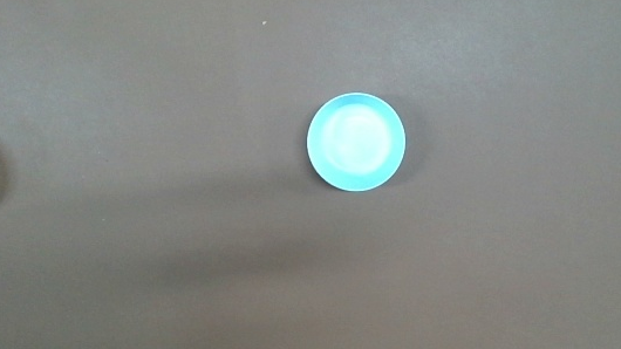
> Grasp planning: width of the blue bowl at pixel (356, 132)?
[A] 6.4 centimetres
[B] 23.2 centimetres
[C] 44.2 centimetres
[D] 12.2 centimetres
[D] 12.2 centimetres
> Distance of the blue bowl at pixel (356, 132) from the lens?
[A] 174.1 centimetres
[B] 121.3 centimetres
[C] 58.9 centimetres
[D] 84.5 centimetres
[C] 58.9 centimetres
